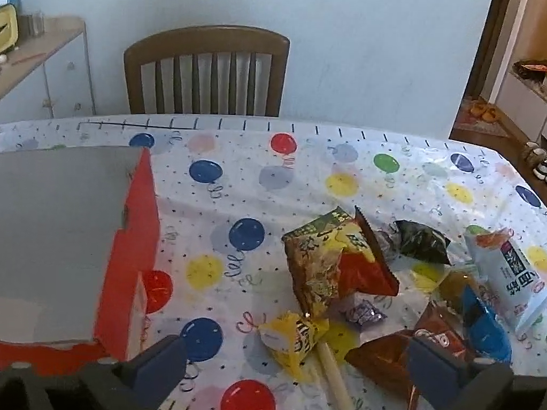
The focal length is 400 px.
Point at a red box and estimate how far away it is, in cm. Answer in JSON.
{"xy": [17, 256], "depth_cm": 35.9}
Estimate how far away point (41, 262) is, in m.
0.359
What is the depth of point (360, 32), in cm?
109.7
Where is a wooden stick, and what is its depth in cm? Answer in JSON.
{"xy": [329, 362], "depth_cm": 32.2}
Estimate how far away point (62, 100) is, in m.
0.916
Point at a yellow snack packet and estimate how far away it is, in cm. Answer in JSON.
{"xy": [290, 335], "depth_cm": 30.2}
